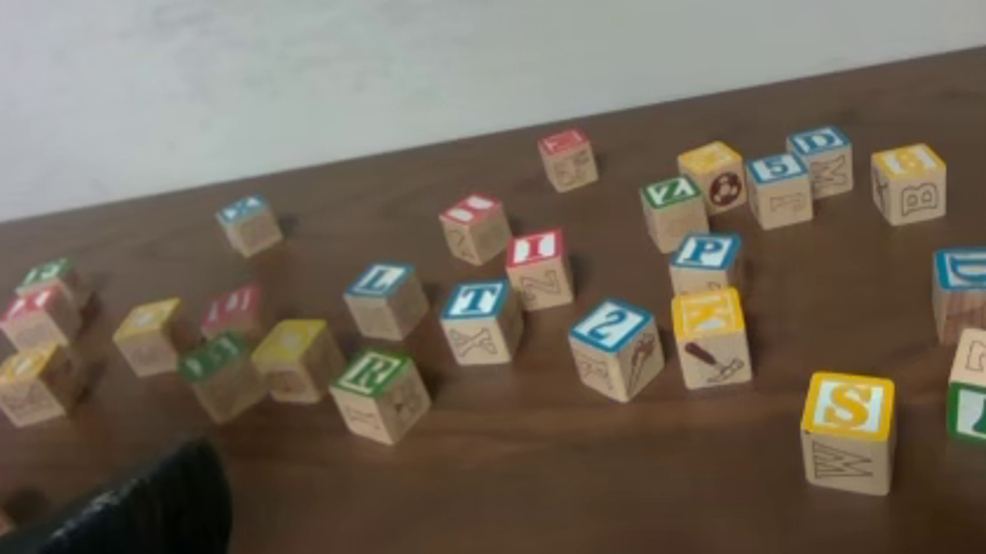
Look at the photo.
If the wrist rolled 180 degrees so the camera is upside down, would the block located at (x=851, y=400) show up to the left or right of the red-faced cube located at (x=538, y=268)?
1) left 2) right
1
When pixel columns are numbered from the right, which object has the smaller column index, the block located at (x=851, y=400) or the red-faced cube located at (x=538, y=268)?
1) the block 2) the red-faced cube
1
